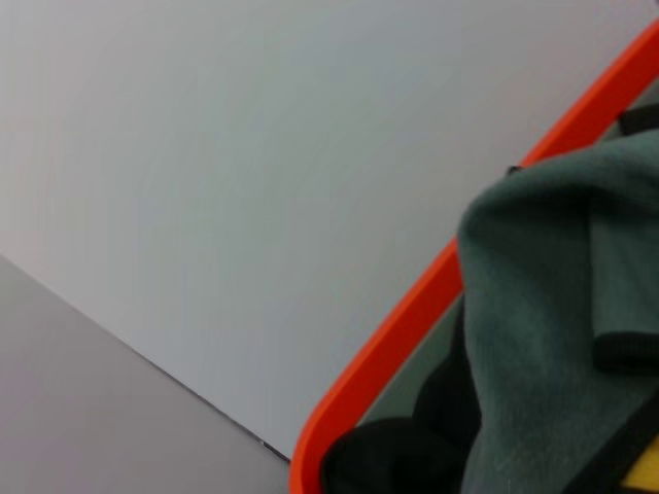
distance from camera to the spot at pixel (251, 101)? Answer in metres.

0.344

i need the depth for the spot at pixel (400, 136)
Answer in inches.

13.9

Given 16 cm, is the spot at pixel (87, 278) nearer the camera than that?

nope

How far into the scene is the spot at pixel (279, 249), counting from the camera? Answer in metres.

0.370

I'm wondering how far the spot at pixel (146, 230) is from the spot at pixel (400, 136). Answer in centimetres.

15.6

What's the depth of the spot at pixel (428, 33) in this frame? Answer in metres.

0.337

